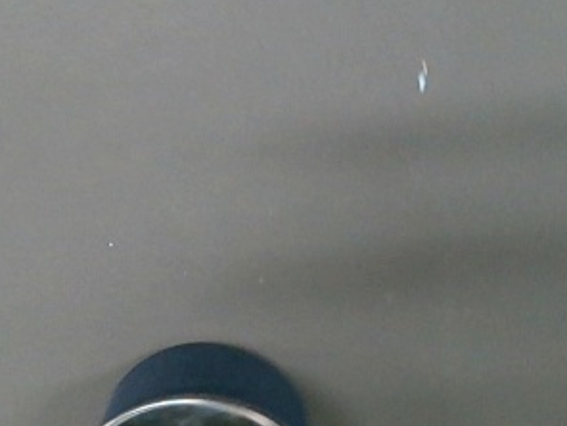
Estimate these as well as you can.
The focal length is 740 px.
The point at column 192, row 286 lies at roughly 20.9 inches from the camera.
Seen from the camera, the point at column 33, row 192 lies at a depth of 20.0 inches.
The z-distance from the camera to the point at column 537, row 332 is 21.5 inches.
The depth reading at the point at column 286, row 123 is 19.5 inches.
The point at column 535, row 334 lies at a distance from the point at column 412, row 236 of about 4.7 inches.
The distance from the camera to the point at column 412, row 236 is 20.5 inches.
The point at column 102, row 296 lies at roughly 21.0 inches from the camera.
